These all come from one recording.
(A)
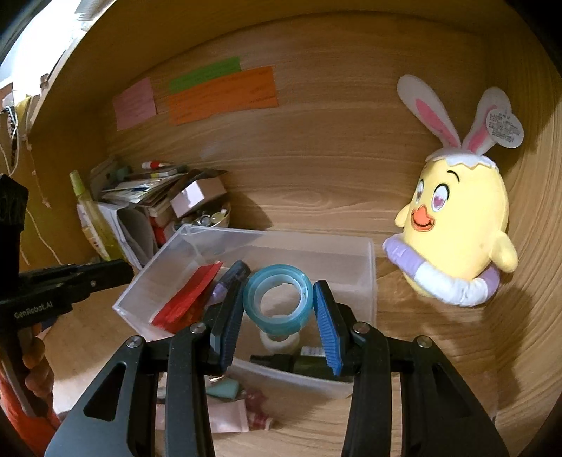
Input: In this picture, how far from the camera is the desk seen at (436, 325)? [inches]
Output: 7.6
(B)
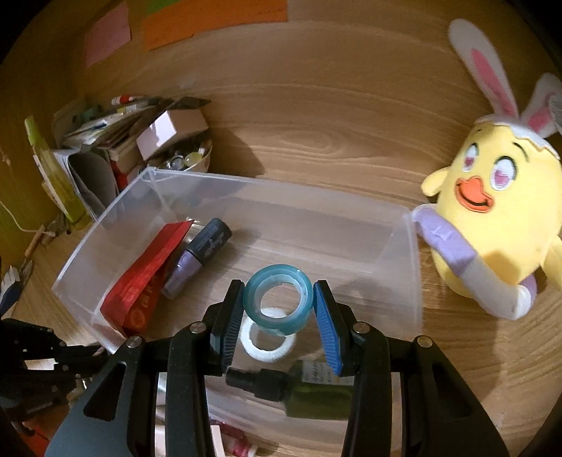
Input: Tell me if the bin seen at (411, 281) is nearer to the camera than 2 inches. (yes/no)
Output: No
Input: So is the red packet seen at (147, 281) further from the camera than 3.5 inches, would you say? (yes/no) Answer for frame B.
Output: Yes
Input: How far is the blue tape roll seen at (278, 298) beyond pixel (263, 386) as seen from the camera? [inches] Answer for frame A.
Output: 3.7
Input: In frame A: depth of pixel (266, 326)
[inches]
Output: 4.2
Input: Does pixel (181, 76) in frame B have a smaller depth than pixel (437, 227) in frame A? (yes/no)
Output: No
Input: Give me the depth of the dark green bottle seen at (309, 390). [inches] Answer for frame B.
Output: 3.9
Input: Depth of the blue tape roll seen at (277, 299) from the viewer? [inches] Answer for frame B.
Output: 7.3
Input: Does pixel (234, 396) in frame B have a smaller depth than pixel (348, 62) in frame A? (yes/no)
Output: Yes
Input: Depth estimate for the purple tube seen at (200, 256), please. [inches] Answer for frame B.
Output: 7.3
